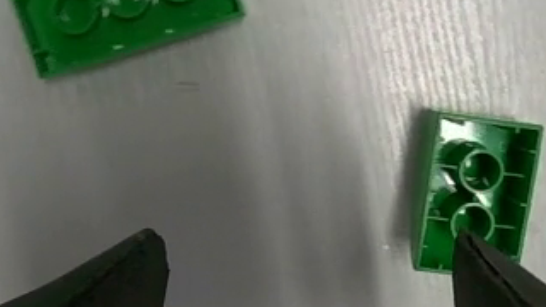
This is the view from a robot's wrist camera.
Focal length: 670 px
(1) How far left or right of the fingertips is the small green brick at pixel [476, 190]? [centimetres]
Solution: 4.7cm to the right
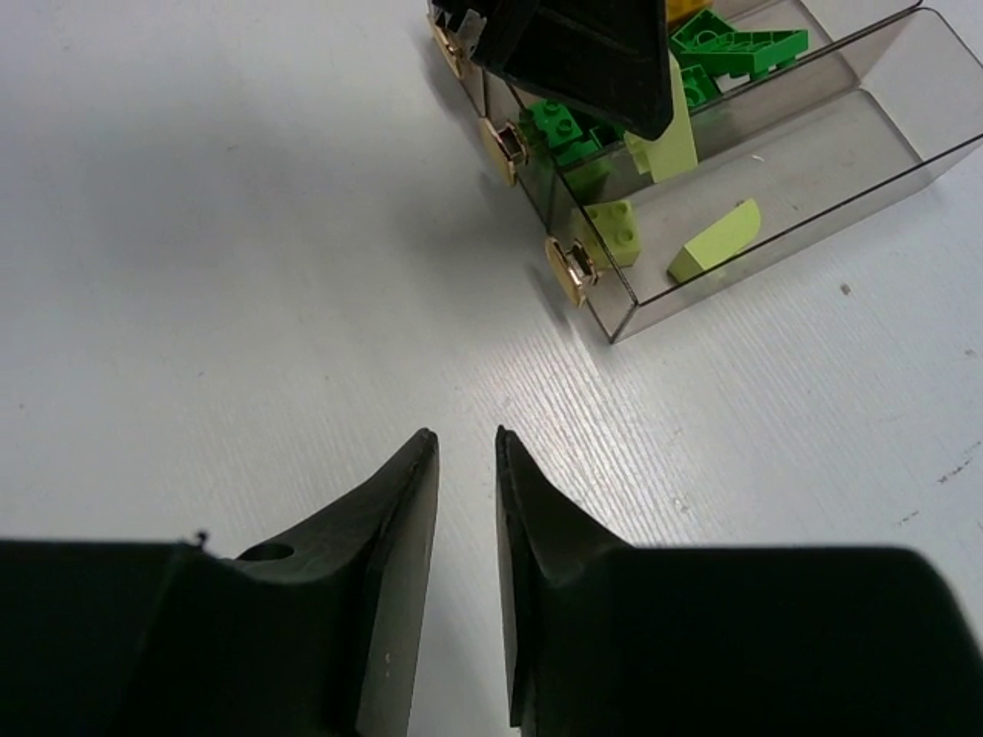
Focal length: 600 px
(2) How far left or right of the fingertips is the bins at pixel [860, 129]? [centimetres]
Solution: 23.1cm to the right
